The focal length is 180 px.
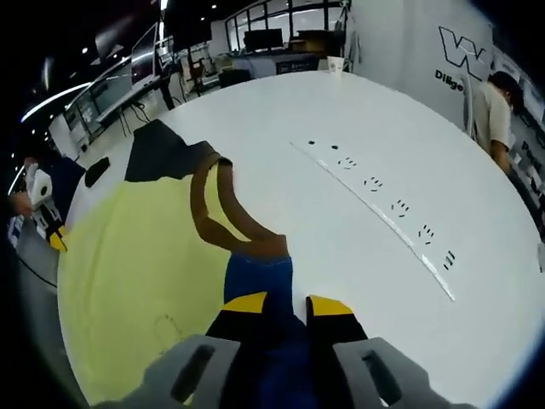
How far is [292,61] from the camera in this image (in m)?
1.45

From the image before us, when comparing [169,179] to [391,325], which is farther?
[169,179]

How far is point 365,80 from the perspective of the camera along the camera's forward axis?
539mm

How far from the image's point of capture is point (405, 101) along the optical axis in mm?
413

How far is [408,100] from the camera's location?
1.395 feet

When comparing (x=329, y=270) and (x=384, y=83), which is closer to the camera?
(x=329, y=270)

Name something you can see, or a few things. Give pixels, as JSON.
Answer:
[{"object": "yellow cloth", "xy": [128, 256]}, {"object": "brown band", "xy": [223, 213]}, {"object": "person", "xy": [490, 111]}]

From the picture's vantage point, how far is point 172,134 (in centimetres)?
30.1

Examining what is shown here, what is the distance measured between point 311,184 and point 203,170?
134 mm

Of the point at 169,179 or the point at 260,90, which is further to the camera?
the point at 260,90

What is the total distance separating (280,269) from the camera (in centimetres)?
12.5

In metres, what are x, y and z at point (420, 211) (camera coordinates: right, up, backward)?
(0.163, -0.001, -0.167)

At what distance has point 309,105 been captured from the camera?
335 millimetres

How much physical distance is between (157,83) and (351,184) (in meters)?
0.70

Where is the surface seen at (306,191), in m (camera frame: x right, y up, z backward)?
(0.027, 0.021, -0.189)

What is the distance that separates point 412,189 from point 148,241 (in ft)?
1.05

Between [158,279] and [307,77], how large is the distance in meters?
0.70

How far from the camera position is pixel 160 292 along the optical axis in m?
0.12
